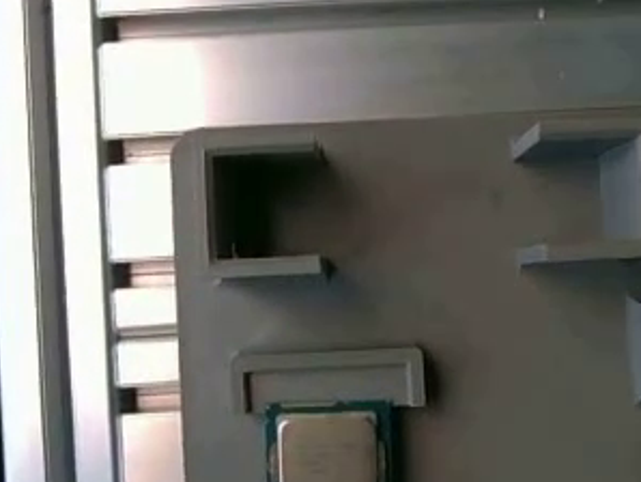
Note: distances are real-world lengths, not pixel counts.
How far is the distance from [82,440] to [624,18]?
22.2 cm

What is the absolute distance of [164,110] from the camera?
0.278 metres

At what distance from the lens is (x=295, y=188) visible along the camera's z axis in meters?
0.269

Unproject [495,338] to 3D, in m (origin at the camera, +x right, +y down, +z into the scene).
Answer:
(0.055, 0.031, 0.264)

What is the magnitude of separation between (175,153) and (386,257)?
7.4 cm

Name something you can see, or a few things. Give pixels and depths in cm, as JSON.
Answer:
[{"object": "grey plastic holder plate", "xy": [508, 405], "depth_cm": 26.4}, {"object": "cpu", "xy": [330, 465], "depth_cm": 25.1}]

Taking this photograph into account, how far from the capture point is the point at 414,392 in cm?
25.3

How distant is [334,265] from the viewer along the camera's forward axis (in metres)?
0.268

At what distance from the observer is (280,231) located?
269 millimetres

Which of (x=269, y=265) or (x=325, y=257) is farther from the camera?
(x=325, y=257)

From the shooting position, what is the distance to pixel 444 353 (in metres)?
0.265

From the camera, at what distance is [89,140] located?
0.279 m

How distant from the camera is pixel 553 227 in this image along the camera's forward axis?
265 mm

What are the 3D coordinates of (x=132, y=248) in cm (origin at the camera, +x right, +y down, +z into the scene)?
(-6.0, 0.2, 27.7)

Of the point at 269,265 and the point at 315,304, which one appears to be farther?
the point at 315,304

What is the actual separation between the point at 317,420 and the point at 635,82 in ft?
0.487
